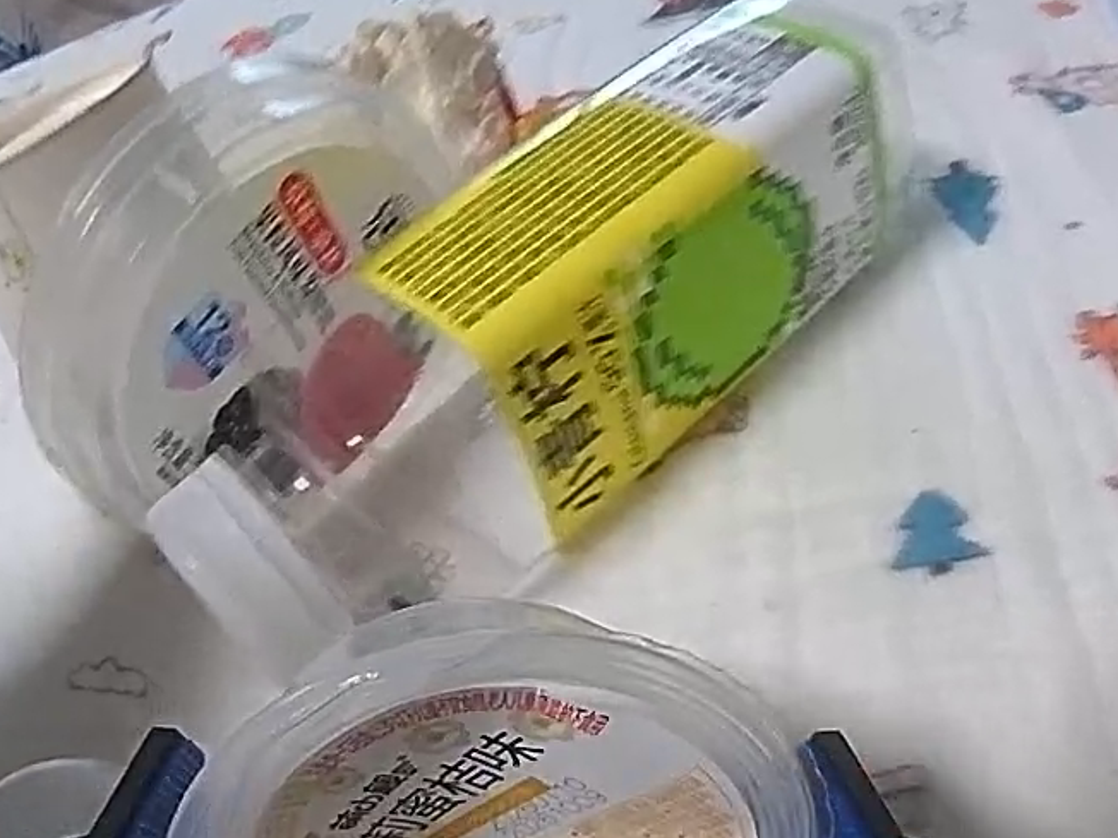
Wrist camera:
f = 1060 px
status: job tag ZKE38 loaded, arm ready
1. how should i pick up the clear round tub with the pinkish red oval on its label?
grip it gently around its sides so the thin clear plastic doesn't get squashed.
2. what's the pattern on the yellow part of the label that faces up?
thin dark parallel stripes
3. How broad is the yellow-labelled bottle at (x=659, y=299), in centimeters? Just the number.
6.0
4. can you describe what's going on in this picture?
a gripper with blue and black fingertips is at a clear plastic cup with a printed lid, over a white cloth with little printed pictures. beyond it are a clear round tub, a container with a yellow and green label lying on its side, and what looks like a paper cup. there's also a crumpled pale thing near the back.
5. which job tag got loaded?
ZKE38
